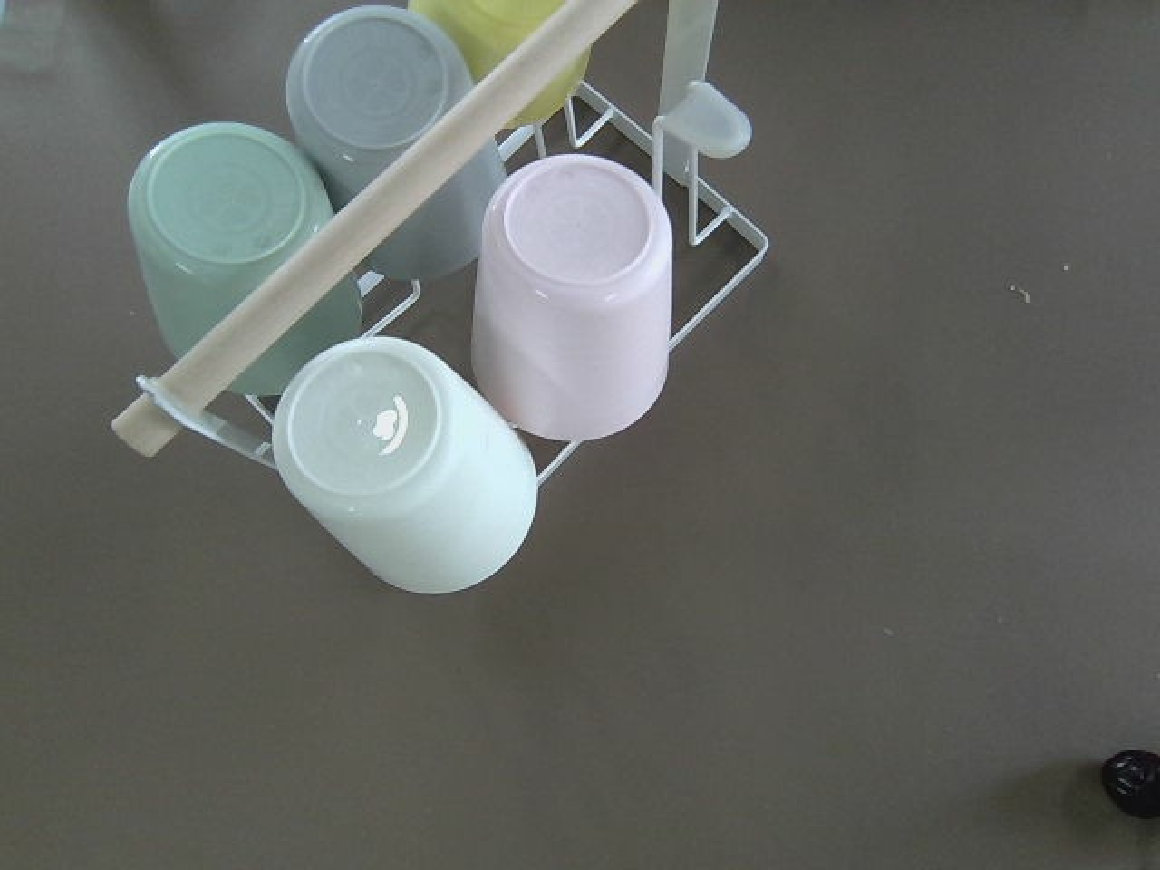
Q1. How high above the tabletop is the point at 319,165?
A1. Its height is 154 millimeters.

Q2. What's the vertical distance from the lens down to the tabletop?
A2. The camera is at 388 millimeters.

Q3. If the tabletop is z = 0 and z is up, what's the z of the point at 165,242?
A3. Its height is 161 millimeters.

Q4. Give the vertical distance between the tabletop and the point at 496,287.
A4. Its height is 146 millimeters.

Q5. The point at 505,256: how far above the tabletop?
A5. It's 155 millimeters up.

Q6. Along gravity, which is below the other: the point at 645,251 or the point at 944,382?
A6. It's the point at 944,382.

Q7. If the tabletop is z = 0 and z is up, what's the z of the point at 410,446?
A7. Its height is 163 millimeters.

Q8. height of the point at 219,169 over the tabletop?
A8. It's 162 millimeters up.

